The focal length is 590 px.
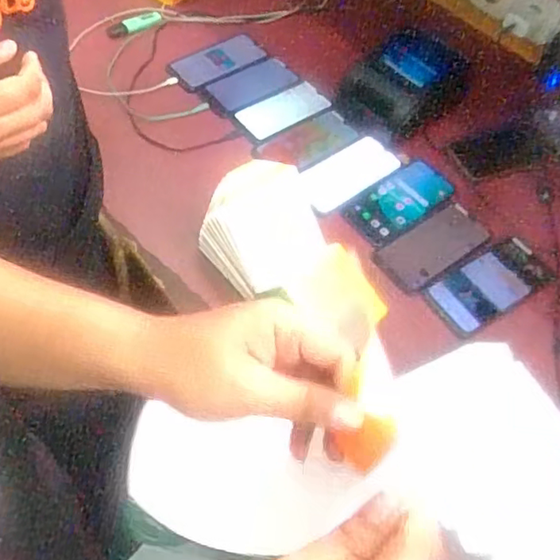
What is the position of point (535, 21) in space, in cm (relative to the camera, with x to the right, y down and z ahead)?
(42.5, -43.8, 96.8)

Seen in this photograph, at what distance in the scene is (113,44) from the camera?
98.2 cm

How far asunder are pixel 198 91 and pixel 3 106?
563 mm

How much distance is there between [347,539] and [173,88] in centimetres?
80.3

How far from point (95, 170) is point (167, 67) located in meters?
0.327

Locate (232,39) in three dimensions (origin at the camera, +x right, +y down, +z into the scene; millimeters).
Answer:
(-87, -435, 999)

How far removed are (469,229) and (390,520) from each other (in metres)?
0.613

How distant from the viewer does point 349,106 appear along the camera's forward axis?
93.2cm

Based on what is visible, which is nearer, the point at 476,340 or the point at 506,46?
the point at 476,340

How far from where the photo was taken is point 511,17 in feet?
3.126

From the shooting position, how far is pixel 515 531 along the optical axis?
2.093 feet

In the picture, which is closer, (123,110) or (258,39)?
(123,110)

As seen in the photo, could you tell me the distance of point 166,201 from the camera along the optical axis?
0.839 m

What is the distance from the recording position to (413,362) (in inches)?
28.33

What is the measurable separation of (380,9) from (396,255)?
0.592 m

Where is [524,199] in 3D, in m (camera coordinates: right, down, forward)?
(0.354, -0.124, 0.882)

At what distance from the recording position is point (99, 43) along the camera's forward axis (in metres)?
0.981

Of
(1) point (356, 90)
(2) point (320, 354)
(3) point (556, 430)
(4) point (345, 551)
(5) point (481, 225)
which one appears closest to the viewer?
(4) point (345, 551)

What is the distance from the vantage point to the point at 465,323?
76.2 cm

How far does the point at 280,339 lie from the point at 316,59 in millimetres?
769

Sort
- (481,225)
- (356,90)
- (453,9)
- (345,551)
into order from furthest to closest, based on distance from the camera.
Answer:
(453,9) → (356,90) → (481,225) → (345,551)

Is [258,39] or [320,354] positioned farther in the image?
[258,39]

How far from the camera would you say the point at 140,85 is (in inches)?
36.41
